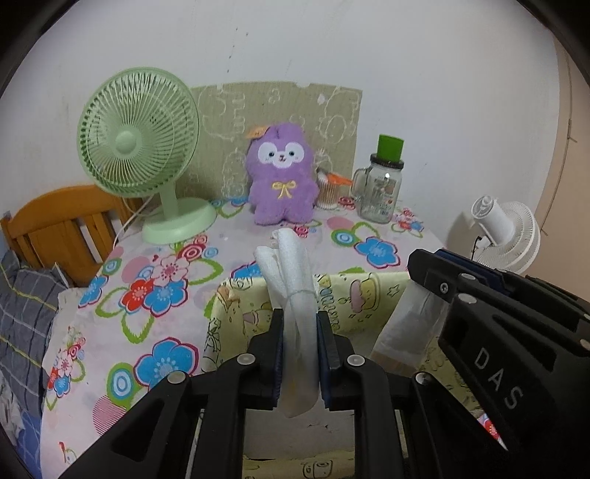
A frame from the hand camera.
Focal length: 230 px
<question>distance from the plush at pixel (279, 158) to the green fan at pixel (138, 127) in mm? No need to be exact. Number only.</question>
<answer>269</answer>
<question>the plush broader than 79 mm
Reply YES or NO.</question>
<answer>YES</answer>
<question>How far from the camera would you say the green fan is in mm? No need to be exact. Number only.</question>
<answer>218</answer>
